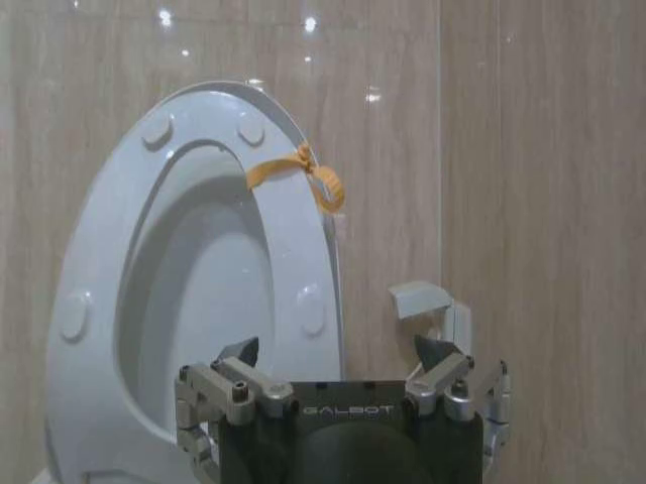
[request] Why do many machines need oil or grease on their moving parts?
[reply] It reduces friction and wear between the parts.
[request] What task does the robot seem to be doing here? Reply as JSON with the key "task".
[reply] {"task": "working around a toilet, possibly moving its seat"}
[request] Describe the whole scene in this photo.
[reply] A raised white toilet seat with a yellow-orange band tied to it stands in front of a shiny beige wall. A dark robot gripper with metal joints reaches in from the bottom of the view. A white fitting is on the wall to the right of the seat.
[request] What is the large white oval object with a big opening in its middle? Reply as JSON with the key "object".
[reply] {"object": "toilet seat"}
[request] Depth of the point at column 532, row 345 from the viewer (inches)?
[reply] 19.5 inches.
